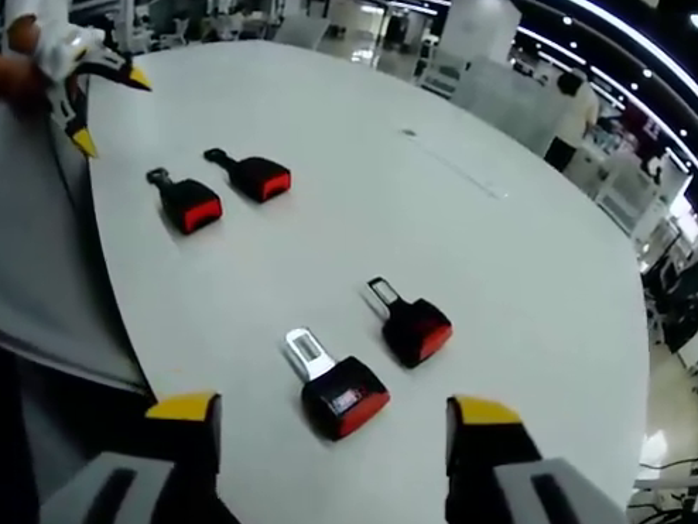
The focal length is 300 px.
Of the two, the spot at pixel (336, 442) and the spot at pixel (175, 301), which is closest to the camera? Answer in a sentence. Between the spot at pixel (336, 442) and the spot at pixel (175, 301), the lens is nearest to the spot at pixel (336, 442).
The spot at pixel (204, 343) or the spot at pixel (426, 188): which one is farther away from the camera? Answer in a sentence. Of the spot at pixel (204, 343) and the spot at pixel (426, 188), the one farther from the camera is the spot at pixel (426, 188).
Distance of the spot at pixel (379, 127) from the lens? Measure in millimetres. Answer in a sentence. The spot at pixel (379, 127) lies at roughly 607 mm from the camera.
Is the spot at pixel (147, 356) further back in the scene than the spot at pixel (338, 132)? no
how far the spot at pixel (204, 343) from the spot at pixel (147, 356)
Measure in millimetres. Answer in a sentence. The distance from the spot at pixel (204, 343) to the spot at pixel (147, 356) is 50 mm.
